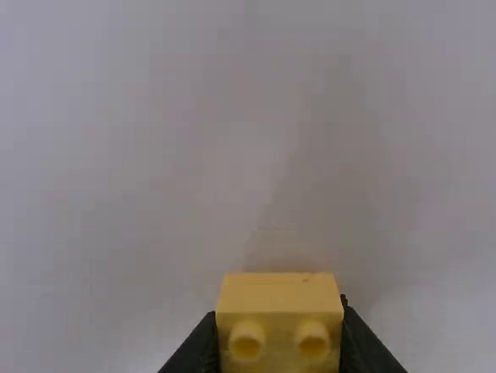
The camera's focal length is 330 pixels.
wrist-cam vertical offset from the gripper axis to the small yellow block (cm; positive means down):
-1.2
